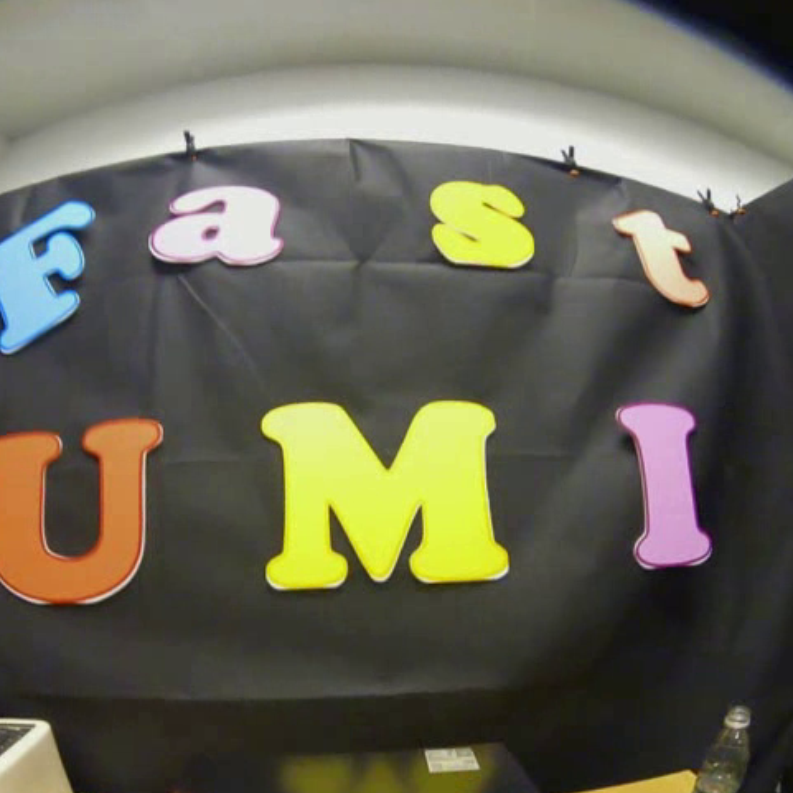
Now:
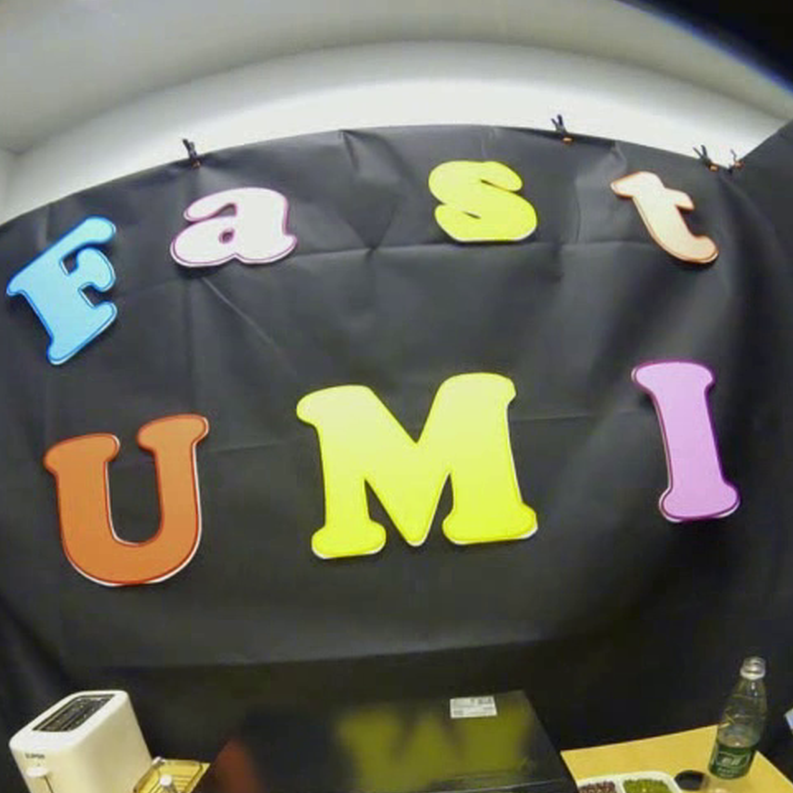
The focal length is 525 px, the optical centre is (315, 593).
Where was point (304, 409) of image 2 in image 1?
[269, 424]
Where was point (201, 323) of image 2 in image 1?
[170, 323]
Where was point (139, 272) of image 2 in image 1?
[111, 263]
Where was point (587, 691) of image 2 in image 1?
[547, 742]
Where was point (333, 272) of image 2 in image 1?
[318, 282]
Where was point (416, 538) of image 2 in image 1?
[380, 572]
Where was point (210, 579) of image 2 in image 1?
[149, 603]
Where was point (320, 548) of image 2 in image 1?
[275, 577]
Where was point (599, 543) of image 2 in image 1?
[569, 588]
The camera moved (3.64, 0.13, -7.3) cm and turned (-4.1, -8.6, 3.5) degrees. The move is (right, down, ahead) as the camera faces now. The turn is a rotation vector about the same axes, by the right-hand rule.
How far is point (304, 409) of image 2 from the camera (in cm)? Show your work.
Same point in image 1: (269, 424)
Lens distortion: too large to triangulate
Estimated depth ≈ 72.1 cm
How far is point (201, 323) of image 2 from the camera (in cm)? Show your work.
Same point in image 1: (170, 323)
Lens distortion: too large to triangulate
Estimated depth ≈ 70.9 cm
